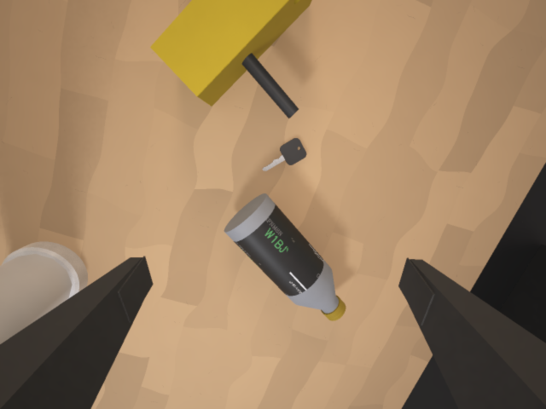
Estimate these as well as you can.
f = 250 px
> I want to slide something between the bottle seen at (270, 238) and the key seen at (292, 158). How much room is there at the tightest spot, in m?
0.029
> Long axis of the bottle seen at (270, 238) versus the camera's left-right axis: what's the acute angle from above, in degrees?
50
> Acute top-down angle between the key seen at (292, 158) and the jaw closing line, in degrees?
30
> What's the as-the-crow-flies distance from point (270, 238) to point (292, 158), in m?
0.103
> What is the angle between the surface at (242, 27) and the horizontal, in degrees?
0
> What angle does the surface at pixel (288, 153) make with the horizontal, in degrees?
0
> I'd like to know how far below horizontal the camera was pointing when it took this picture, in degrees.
74
